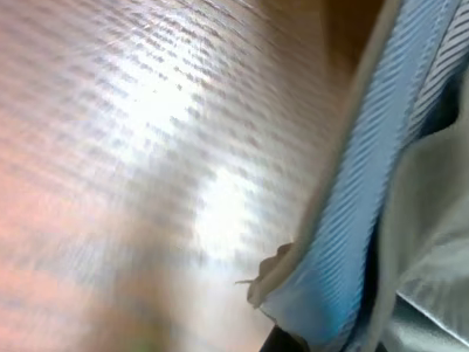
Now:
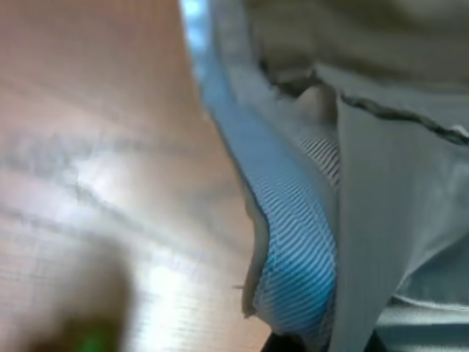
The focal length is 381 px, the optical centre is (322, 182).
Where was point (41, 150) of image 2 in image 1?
[71, 252]
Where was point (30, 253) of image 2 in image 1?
[58, 346]
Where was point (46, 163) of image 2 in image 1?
[77, 267]
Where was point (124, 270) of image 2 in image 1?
out of view
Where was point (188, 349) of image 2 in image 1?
out of view
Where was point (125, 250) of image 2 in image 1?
out of view
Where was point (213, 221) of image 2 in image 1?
hidden
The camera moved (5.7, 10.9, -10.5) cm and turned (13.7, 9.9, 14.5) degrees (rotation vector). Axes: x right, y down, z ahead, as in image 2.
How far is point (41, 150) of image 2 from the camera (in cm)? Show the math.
Match in image 1: (71, 252)
Lens distortion: small
Without the rotation = (71, 252) rotated by (-13.7, -9.9, -14.5) degrees = (-25, 461)
Parallax in y = 461 - 150 = 311 px
Pixels from centre = 461 - 182 = 279 px
Depth = (focal length * move down - pixels from centre * move ahead) / parallax = (381 * 10.9 - 279 * (-10.5)) / 311 = (4152.9 - (-2929.5)) / 311 = 7082.4 / 311 = 22.8 cm
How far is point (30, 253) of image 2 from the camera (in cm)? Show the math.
Match in image 1: (58, 346)
Lens distortion: small
Without the rotation = (58, 346) rotated by (-13.7, -9.9, -14.5) degrees = (-36, 609)
Parallax in y = 609 - 253 = 356 px
Pixels from centre = 609 - 182 = 427 px
Depth = (focal length * move down - pixels from centre * move ahead) / parallax = (381 * 10.9 - 427 * (-10.5)) / 356 = (4152.9 - (-4483.5)) / 356 = 8636.4 / 356 = 24.3 cm
